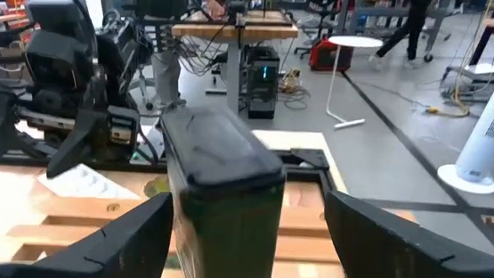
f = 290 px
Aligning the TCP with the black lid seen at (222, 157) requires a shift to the left.
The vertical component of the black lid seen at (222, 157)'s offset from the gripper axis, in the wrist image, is 2.4 centimetres up.
